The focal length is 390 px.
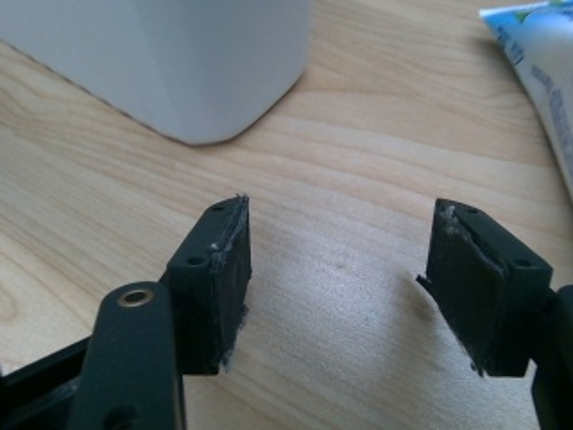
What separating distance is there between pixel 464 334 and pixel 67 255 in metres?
0.111

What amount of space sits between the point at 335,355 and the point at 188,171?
0.077m

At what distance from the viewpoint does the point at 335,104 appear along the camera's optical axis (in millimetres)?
151

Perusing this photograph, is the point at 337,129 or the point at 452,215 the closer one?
the point at 452,215

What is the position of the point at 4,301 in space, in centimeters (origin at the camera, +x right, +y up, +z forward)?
(-7.8, -2.4, 11.2)

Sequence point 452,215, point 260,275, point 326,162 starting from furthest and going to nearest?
point 326,162, point 260,275, point 452,215

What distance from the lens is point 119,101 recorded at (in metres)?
0.140

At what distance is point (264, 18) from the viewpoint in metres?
0.117

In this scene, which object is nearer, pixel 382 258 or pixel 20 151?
pixel 382 258

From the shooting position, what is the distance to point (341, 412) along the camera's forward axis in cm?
9.4

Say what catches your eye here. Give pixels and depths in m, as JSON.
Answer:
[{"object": "white container", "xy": [154, 54], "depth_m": 0.105}]

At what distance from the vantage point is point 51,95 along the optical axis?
15.6 centimetres

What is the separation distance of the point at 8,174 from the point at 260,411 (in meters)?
0.114

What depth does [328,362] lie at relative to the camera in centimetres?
10.1

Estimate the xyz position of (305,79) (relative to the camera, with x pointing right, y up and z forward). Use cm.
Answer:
(0.8, 5.6, 16.0)

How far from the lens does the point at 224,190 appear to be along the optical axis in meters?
0.131

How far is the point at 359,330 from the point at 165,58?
0.294 ft

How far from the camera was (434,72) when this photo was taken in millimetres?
161
